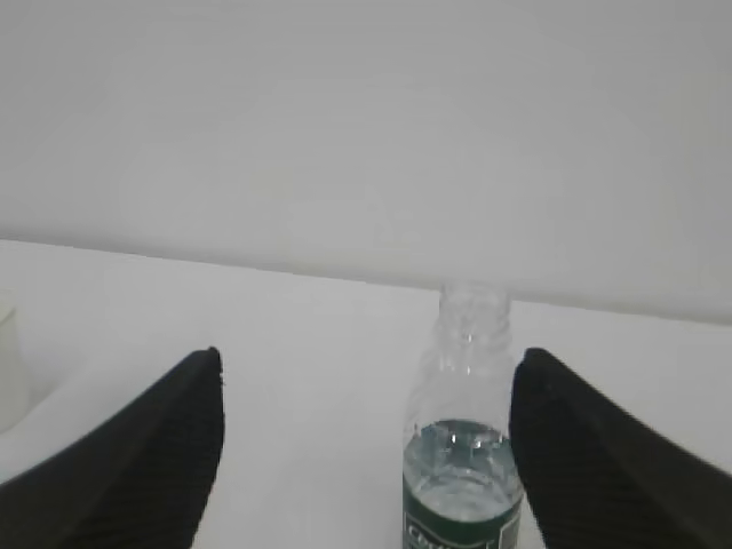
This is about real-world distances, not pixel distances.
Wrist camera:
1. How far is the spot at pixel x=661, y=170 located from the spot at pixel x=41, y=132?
Approx. 0.608m
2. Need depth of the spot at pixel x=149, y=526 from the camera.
Approx. 0.084m
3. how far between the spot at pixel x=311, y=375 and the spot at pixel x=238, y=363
Approx. 0.064m
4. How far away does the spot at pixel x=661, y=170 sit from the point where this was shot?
Approx. 0.461m
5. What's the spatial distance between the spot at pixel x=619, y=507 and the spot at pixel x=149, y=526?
Approx. 0.067m
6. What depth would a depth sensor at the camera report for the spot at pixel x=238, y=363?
Approx. 0.464m
